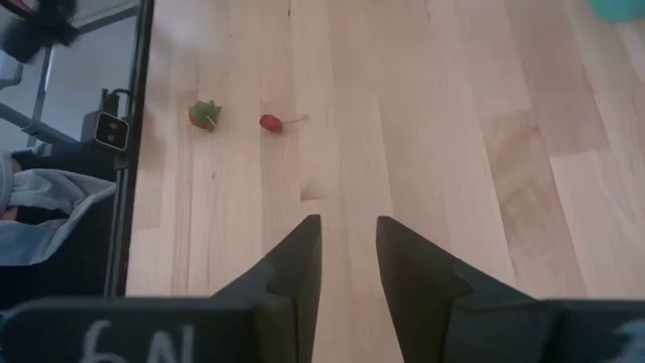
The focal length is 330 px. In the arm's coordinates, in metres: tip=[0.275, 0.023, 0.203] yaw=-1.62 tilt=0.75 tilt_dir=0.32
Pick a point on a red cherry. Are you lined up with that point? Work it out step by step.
Red cherry: pixel (269, 121)
Going straight down, the gripper lands at: (406, 273)
Offset right in the image ≈ -0.132 m
Offset up in the image ≈ 0.164 m
Image right, in the arm's axes = (cos(yaw), sin(yaw)) = (cos(-1.62), sin(-1.62)) = (-0.049, -0.999)
Image up, in the arm's axes = (-sin(yaw), cos(yaw)) = (0.999, -0.049)
Move = offset right × image right + offset up × image up = -0.132 × (-0.049, -0.999) + 0.164 × (0.999, -0.049) = (0.170, 0.124) m
Goal = tip + move = (0.275, 0.023) + (0.170, 0.124) = (0.445, 0.147) m
Length of the move = √(0.170² + 0.124²) = 0.210 m
Lined up (within 0.02 m)? 0.210 ≥ 0.02, so no
